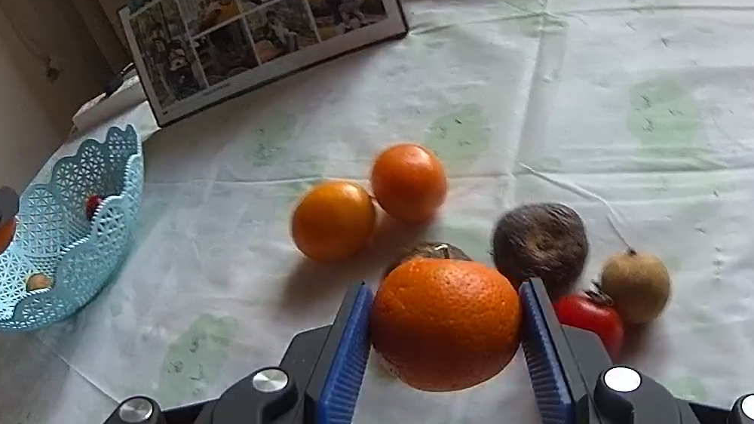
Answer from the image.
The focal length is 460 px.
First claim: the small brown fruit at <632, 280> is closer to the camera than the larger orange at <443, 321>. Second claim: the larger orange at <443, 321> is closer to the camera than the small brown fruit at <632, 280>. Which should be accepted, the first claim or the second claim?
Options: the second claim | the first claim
the second claim
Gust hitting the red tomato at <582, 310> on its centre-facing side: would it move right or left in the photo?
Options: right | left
right
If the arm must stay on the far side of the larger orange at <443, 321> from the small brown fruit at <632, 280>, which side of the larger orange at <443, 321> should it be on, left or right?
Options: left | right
left
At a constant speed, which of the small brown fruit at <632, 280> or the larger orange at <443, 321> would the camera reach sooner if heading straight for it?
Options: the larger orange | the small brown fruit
the larger orange
